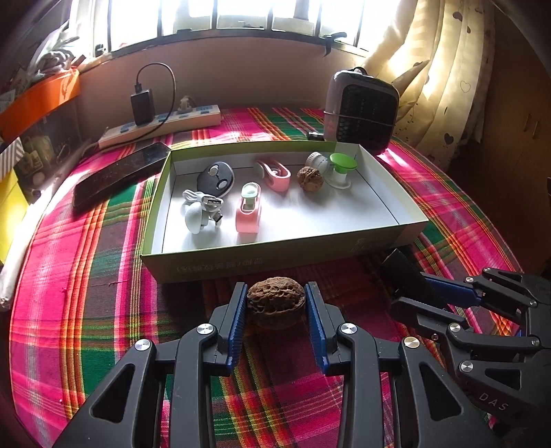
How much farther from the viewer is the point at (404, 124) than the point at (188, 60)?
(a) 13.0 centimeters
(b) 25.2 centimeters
(b) 25.2 centimeters
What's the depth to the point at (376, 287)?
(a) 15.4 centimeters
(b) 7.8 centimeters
(a) 15.4 centimeters
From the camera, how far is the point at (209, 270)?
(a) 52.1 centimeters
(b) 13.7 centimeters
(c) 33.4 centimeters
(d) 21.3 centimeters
(b) 13.7 centimeters
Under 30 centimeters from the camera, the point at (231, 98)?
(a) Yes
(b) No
(b) No
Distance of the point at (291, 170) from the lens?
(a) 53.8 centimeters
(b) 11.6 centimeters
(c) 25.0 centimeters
(c) 25.0 centimeters
